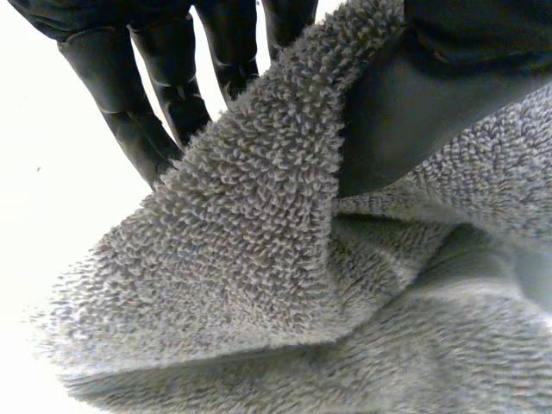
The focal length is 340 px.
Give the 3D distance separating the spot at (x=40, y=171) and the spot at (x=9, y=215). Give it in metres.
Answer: Straight line: 0.092 metres.
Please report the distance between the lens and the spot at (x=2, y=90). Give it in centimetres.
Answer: Roughly 55.0 centimetres from the viewpoint.
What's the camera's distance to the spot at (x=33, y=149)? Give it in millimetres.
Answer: The camera is 588 millimetres from the spot at (x=33, y=149).
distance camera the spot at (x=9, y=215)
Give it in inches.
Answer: 23.2 inches from the camera.
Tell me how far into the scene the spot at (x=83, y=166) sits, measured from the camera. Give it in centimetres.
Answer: Approximately 63.3 centimetres.
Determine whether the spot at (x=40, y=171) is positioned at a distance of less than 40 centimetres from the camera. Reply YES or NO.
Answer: NO
